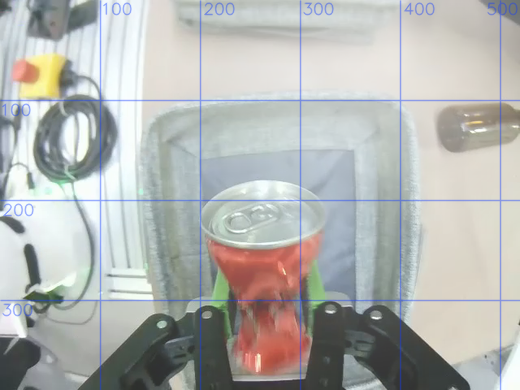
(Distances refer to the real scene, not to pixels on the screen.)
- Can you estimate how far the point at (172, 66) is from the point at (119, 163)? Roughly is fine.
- approx. 22 centimetres
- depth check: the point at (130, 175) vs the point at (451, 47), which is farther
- the point at (130, 175)
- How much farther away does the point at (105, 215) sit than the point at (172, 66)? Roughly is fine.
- approx. 16 centimetres
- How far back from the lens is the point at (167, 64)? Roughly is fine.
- approx. 29 centimetres
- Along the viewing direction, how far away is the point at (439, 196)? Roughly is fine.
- approx. 31 centimetres
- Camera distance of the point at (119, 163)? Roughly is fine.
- approx. 44 centimetres
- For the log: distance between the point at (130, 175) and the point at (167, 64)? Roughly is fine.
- approx. 22 centimetres
